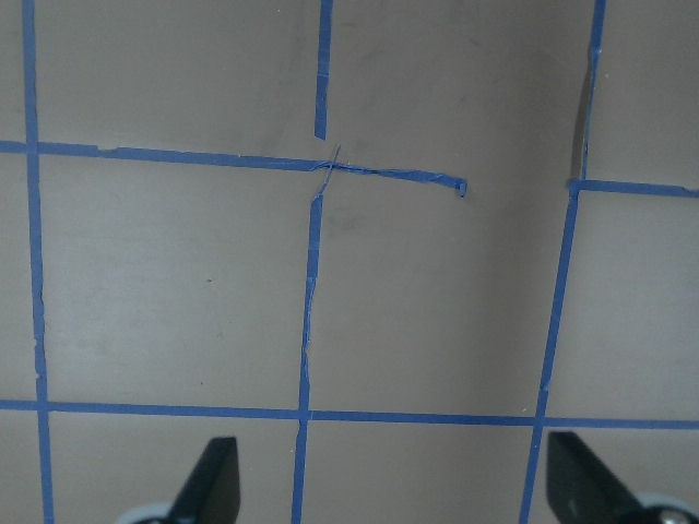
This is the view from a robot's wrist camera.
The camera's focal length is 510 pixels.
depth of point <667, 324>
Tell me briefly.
Approximately 0.502 m.
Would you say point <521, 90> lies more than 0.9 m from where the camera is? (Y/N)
N
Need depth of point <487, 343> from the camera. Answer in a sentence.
It's 0.494 m away.
